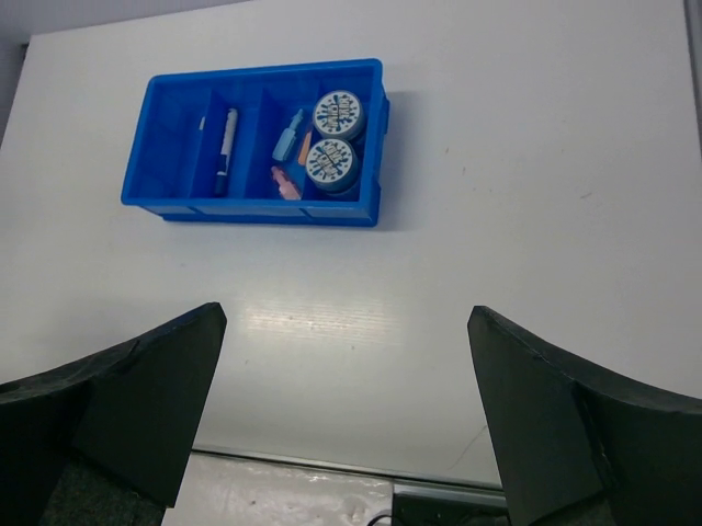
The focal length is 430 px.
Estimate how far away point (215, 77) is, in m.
0.58
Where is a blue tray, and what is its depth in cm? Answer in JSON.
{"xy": [171, 169], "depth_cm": 64.9}
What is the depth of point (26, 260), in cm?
69.9
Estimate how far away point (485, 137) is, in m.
0.56
